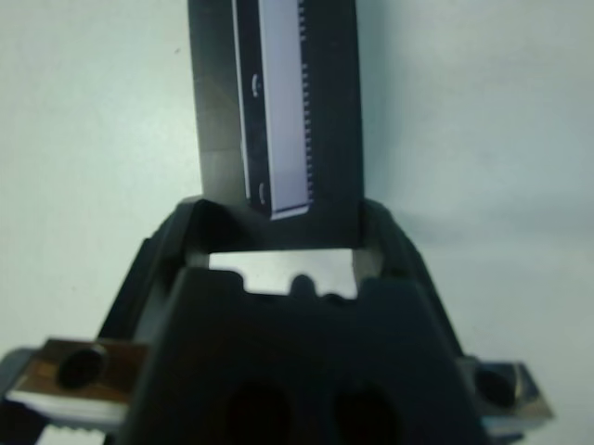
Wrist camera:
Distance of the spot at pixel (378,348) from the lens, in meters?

around 0.047 m

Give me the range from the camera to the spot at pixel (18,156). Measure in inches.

around 7.1 in

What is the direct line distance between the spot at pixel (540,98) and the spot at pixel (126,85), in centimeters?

around 20.7 cm

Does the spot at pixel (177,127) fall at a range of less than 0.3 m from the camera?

yes

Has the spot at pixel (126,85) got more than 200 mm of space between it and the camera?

no

